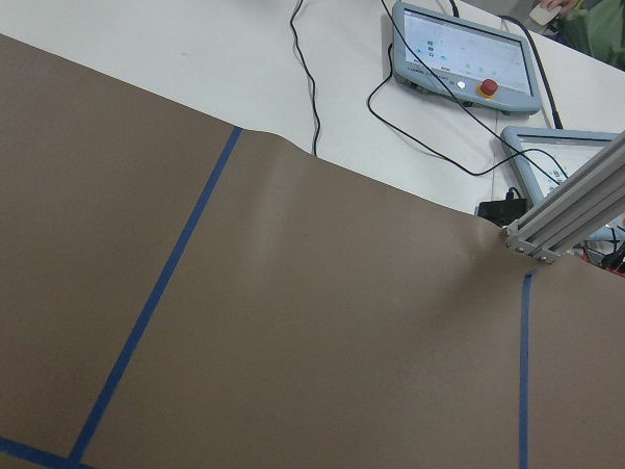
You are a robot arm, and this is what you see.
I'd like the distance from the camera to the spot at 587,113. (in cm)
99.3 cm
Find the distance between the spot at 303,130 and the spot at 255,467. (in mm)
510 mm
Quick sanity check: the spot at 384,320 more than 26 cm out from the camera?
yes
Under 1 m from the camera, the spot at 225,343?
yes
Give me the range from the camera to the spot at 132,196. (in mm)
513 mm
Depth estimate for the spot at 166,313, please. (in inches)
18.1 in
